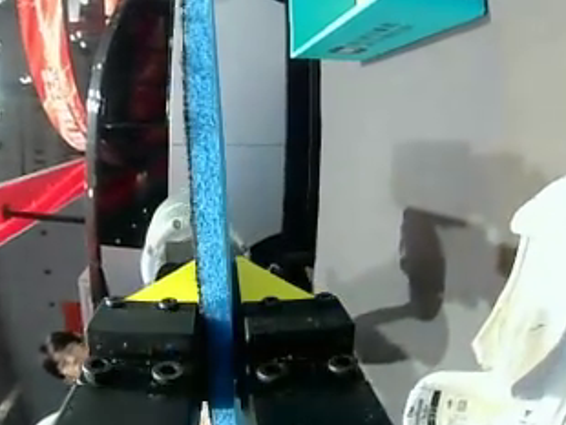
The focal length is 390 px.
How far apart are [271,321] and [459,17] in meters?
0.40

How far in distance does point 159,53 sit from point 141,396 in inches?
106.09

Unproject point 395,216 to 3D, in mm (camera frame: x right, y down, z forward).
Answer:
(181, 12, 610)

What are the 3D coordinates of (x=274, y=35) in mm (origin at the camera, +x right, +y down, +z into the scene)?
(-36, -1224, 2496)

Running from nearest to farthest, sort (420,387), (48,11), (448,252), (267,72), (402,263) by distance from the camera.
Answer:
(420,387) < (448,252) < (402,263) < (267,72) < (48,11)

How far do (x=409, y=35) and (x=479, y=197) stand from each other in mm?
227

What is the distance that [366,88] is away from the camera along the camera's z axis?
684 millimetres

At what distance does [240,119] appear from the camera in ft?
8.44

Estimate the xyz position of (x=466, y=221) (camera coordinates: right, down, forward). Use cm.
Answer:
(21.9, 2.1, 42.8)

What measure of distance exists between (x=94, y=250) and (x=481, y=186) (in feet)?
9.24

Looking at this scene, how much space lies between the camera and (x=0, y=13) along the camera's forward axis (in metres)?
4.79

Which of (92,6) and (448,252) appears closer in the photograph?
(448,252)

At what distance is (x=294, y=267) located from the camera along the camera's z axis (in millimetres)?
2867

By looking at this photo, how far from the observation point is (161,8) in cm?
228.7

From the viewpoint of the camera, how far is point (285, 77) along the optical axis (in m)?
2.58

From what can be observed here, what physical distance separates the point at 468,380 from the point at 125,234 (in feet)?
8.98

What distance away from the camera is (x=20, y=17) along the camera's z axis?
16.264 ft

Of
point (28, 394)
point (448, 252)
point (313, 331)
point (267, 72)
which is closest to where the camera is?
point (313, 331)

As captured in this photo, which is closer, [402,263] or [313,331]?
[313,331]

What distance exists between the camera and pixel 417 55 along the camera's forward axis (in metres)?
0.50

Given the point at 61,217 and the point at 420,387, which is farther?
the point at 61,217

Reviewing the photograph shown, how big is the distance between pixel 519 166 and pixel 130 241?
272.2 centimetres

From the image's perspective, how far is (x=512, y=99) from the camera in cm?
33.2
